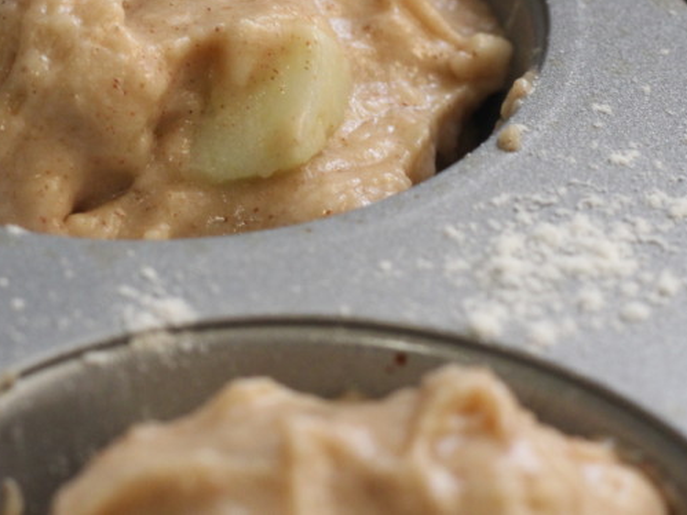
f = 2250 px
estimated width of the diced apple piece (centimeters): 1
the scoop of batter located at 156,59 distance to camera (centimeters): 19
